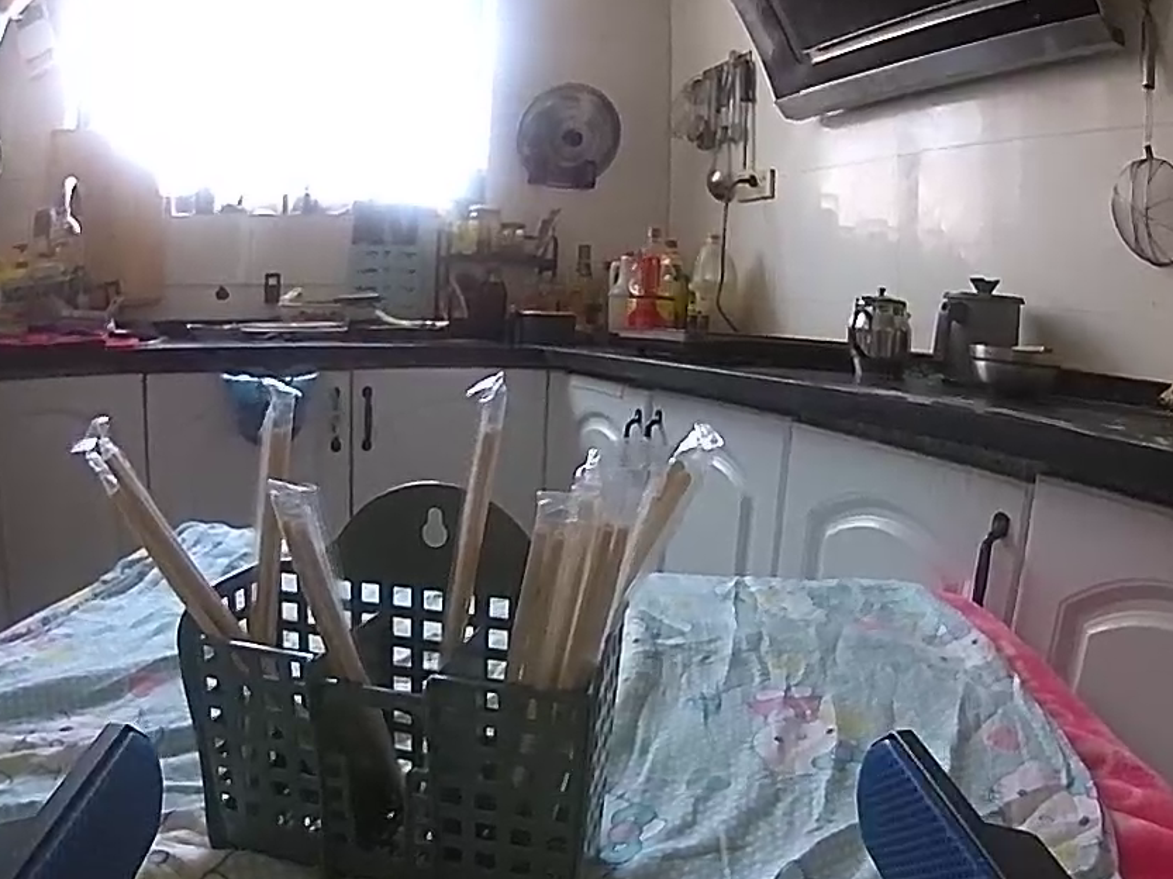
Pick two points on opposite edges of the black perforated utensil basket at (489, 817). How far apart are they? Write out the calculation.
Real span ≈ 17.5 cm
Opposite edges: (359, 877), (432, 485)
Span in the image = √((432 - 359)² + (877 - 485)²) = 399 px
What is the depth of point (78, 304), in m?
1.812
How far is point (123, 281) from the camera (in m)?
1.939
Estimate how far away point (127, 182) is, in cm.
191.0
